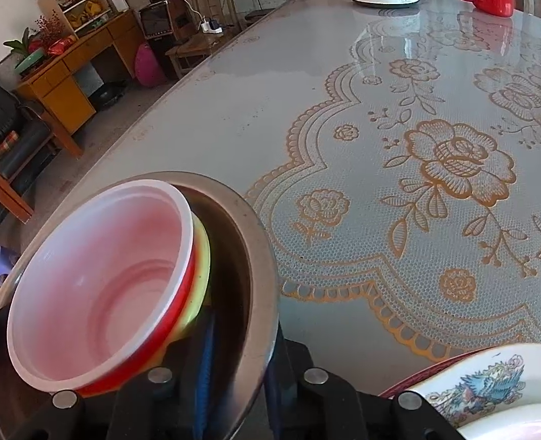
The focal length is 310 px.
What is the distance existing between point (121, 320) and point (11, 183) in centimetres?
253.1

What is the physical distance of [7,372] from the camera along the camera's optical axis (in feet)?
0.343

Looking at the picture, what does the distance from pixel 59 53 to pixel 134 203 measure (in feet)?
8.778

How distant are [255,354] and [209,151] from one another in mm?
205

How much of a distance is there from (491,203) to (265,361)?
0.177 meters

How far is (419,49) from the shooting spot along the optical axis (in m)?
0.310

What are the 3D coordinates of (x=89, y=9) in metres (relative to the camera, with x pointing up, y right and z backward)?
(2.030, -1.623, -2.065)

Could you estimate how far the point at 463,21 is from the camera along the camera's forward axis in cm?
36.0

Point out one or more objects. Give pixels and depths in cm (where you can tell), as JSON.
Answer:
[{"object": "steel basin", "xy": [261, 284], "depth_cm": 10.4}, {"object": "pale pink bowl", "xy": [102, 284], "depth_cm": 16.2}, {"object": "floral plate", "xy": [492, 370]}, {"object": "round table", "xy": [446, 157], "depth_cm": 19.9}]

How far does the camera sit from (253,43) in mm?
413

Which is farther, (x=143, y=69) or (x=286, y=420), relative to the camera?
(x=143, y=69)

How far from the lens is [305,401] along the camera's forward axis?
7.2 cm

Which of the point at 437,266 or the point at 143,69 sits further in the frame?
the point at 143,69

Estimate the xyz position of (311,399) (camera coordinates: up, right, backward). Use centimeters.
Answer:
(-4.6, 1.2, -7.1)

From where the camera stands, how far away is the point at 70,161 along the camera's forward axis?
206.6 cm

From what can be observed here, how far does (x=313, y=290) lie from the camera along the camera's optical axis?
16.4cm

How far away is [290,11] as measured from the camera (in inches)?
19.50

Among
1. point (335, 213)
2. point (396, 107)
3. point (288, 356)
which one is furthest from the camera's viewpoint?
point (396, 107)
